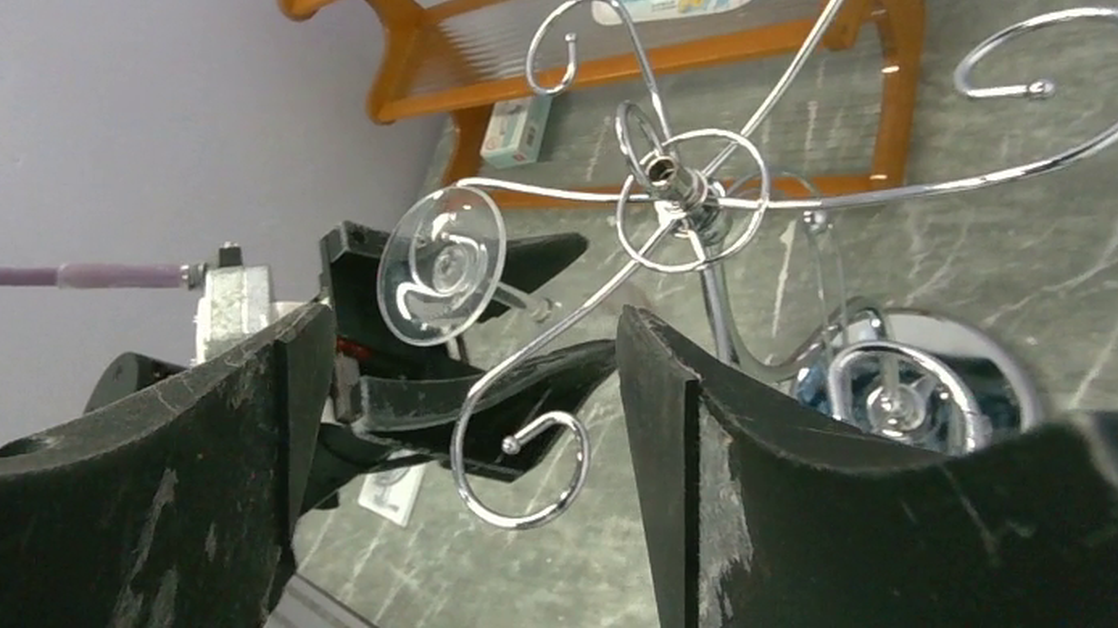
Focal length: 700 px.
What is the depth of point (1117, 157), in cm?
44.1
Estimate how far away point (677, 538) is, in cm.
10.0
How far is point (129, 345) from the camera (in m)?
0.698
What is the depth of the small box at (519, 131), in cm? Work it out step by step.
True size ~ 6.4 cm
Opposite edges: (488, 123), (541, 137)
Size in pixels = sqrt((541 - 488)**2 + (137 - 123)**2) = 55 px
Depth = focal length * true size / size in pixels = 700 * 6.4 / 55 = 81.5 cm
